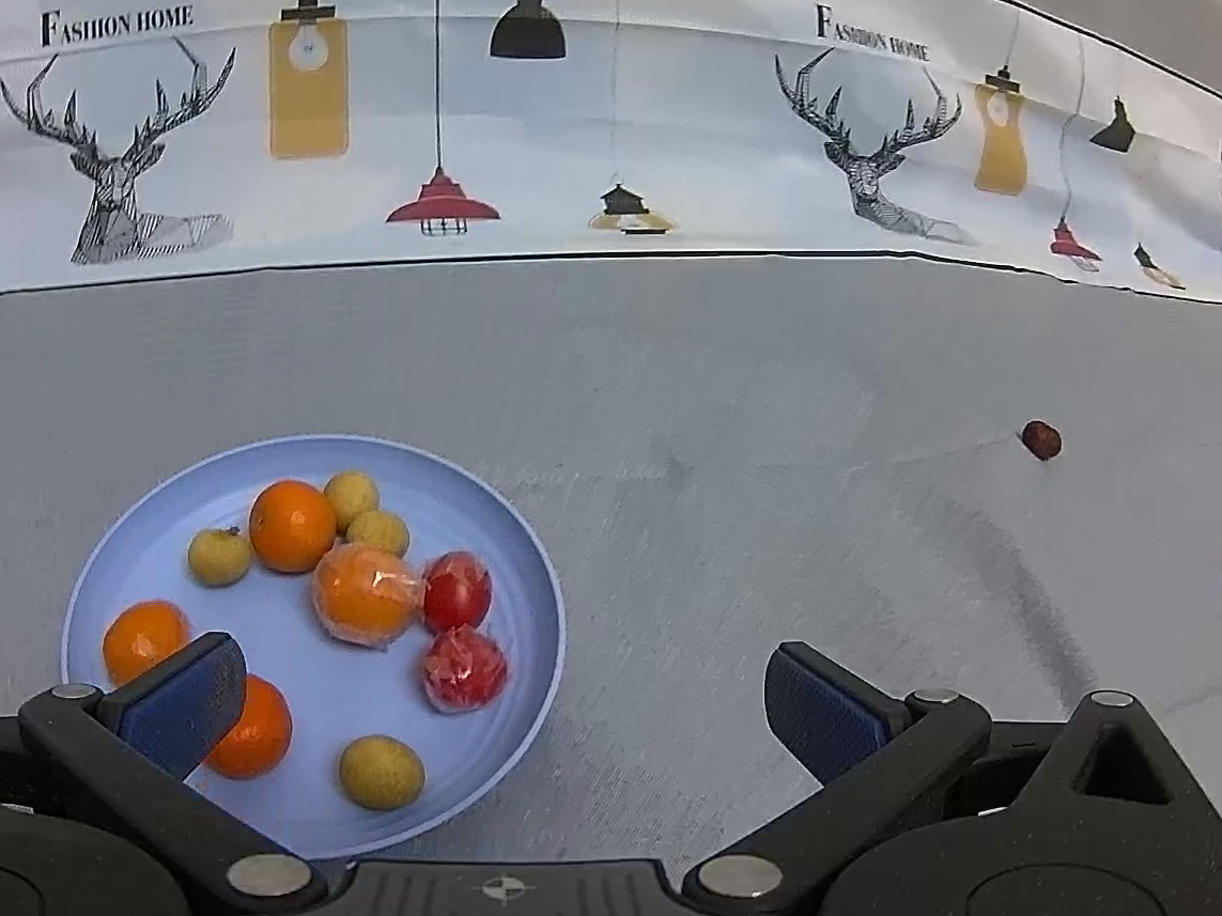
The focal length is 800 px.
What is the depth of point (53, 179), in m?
0.535
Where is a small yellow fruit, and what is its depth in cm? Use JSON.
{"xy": [381, 774], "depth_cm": 25.4}
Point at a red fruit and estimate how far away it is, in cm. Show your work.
Position in the image: (463, 667)
Endpoints: (422, 680), (503, 657)
Apparent size = sqrt((503 - 422)^2 + (680 - 657)^2) = 84 px
Actual size: about 3.1 cm
Depth = focal length * actual size / apparent size = 800 * 3.1 / 84 = 29.5 cm
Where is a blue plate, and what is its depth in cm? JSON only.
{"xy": [344, 692], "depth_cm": 29.7}
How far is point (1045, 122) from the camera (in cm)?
60.0
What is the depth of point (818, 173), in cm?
61.9
